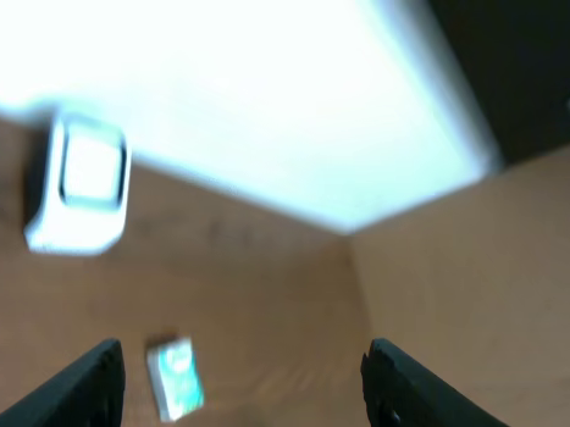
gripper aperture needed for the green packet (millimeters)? 52
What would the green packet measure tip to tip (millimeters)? 80
